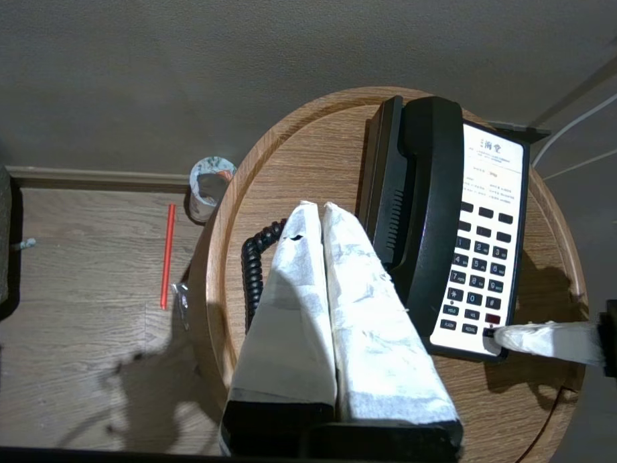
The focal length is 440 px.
Which one is deeper in the image, the spot at pixel <530, 330> or the spot at pixel <484, 147>?
Answer:
The spot at pixel <484, 147> lies farther out.
Need to know the nearer one: the spot at pixel <605, 289> or the spot at pixel <44, 56>.
Answer:
Going with the spot at pixel <44, 56>.
Do you think the spot at pixel <597, 354> or the spot at pixel <480, 364> is closer to the camera?
Answer:
Closer: the spot at pixel <597, 354>
The spot at pixel <480, 364> is how far from the spot at pixel <605, 289>?
Answer:
That's roughly 25.2 in.
